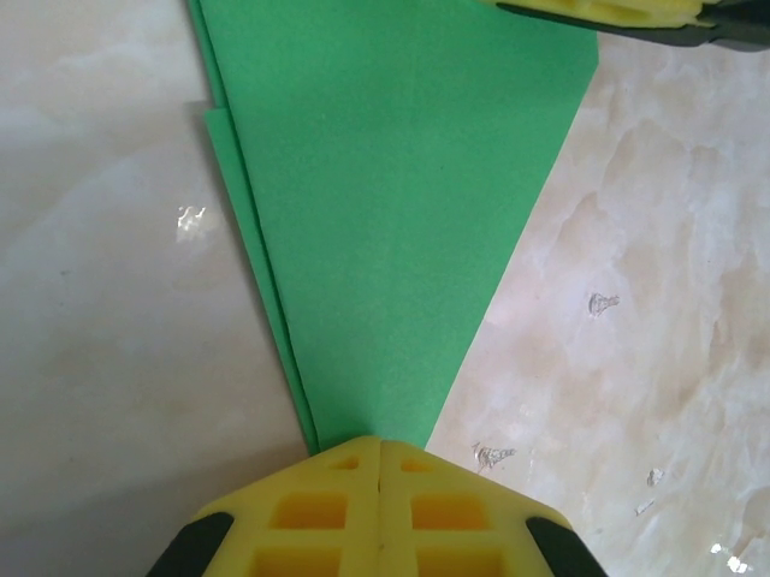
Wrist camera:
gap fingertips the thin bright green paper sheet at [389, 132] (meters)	0.06
